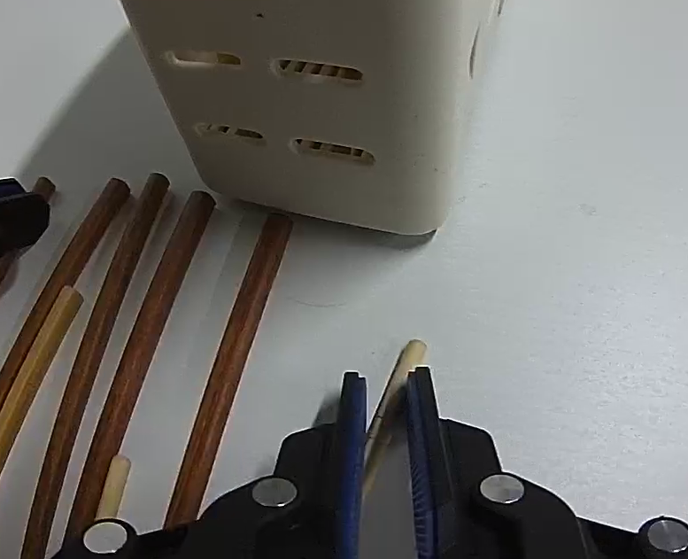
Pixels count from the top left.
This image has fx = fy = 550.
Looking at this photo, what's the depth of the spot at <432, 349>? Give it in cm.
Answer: 12.9
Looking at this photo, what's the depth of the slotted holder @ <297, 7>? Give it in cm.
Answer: 9.3
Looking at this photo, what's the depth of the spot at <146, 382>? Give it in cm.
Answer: 13.6
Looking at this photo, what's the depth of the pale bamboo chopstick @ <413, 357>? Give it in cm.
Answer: 12.8
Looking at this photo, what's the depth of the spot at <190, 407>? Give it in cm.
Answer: 13.2
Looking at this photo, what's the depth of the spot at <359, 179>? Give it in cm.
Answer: 13.1
